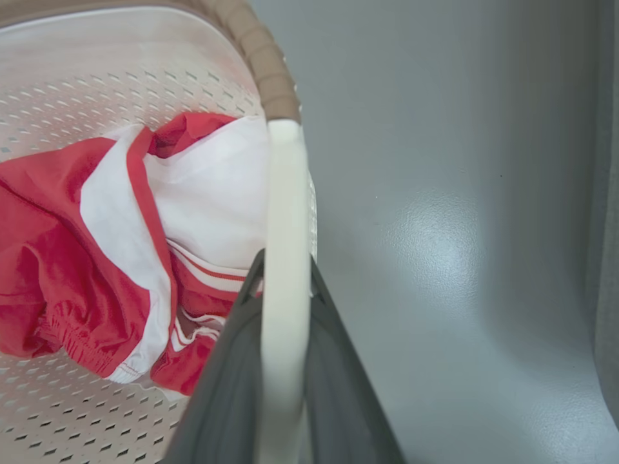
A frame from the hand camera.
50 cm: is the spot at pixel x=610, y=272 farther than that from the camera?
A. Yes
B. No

B.

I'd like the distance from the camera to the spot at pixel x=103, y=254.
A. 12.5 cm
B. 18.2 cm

B.

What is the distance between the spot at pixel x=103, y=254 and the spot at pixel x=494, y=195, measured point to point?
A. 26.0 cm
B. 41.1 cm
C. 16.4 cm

A.

